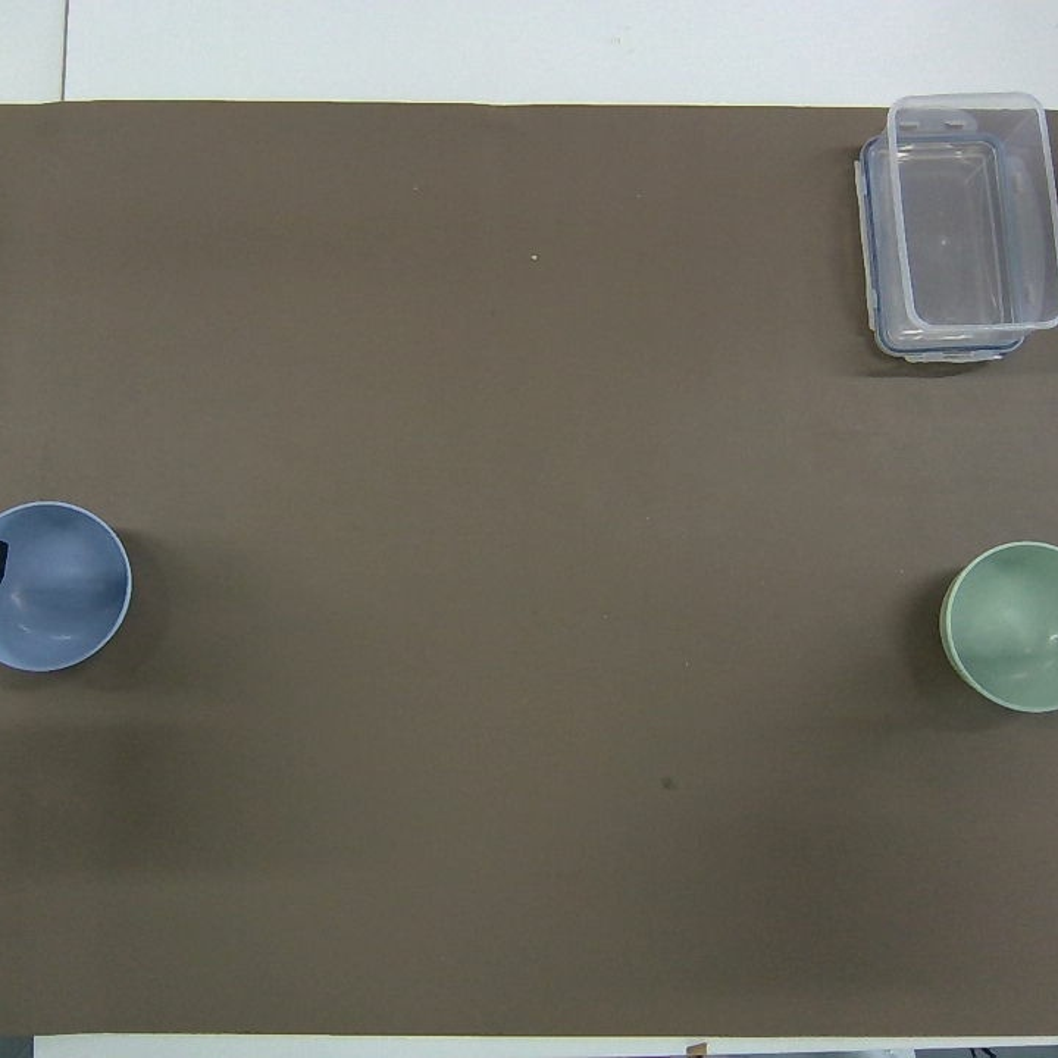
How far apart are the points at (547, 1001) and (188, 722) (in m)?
0.372
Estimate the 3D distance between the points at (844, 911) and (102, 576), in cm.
67.3
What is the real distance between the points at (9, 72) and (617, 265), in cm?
57.8
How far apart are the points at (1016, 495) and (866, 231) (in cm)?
26.0
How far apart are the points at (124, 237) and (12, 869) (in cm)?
54.2
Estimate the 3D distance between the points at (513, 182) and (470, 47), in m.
0.138
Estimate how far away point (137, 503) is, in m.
0.870
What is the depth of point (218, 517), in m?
0.861
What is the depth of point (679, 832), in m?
0.832
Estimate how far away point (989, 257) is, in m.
0.880
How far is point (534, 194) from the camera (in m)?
0.890
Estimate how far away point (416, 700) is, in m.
0.842
